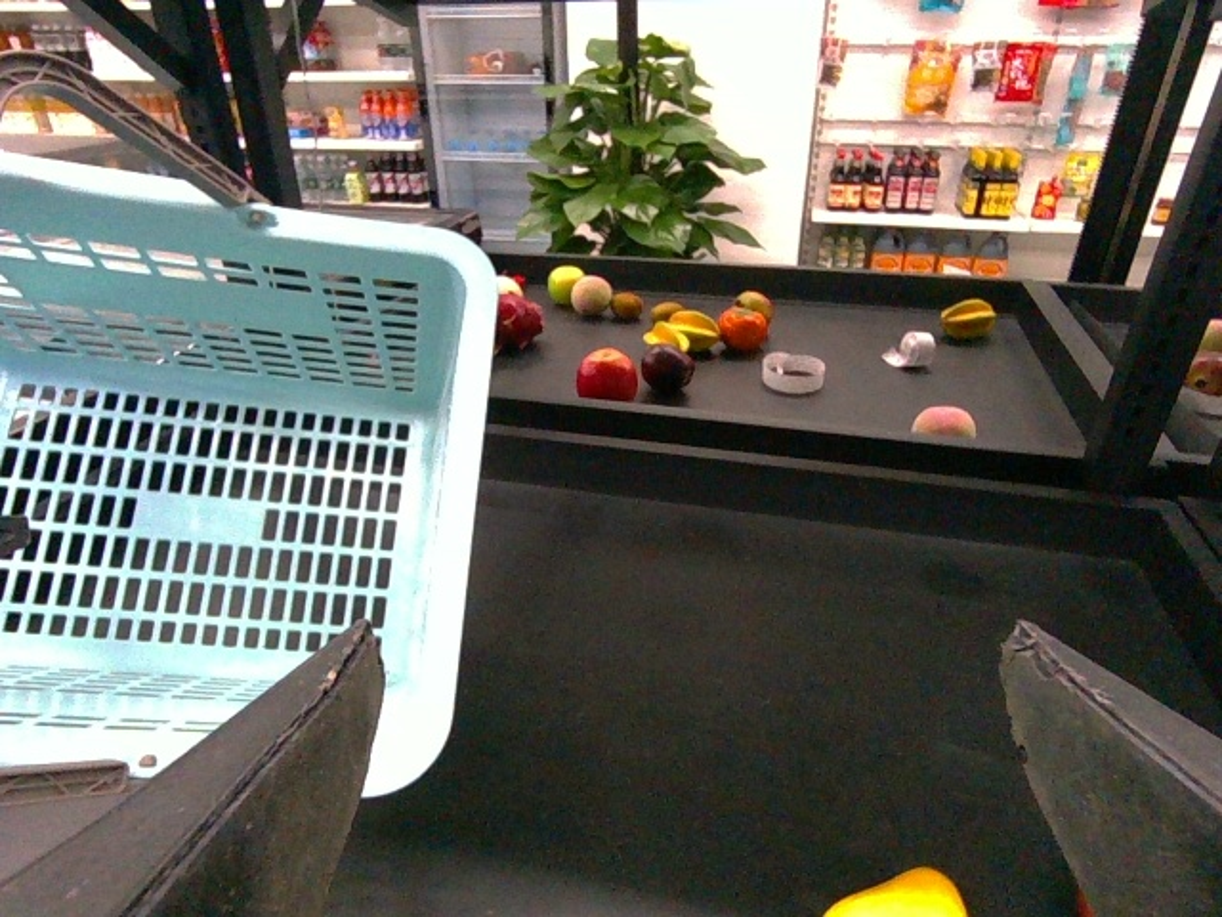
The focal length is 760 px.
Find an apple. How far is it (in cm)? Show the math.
Position in the image: (608, 371)
Endpoints: (577, 374), (636, 374)
Apparent size = 636 - 577 = 59 px
Physical size ≈ 9.1 cm
Depth = focal length × physical size / apparent size = 760 × 9.1 / 59 = 117.2 cm
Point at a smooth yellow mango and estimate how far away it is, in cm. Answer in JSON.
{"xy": [913, 883], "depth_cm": 47.9}
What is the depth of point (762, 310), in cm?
139.5
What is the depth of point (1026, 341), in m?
1.385
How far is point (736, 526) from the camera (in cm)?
88.8
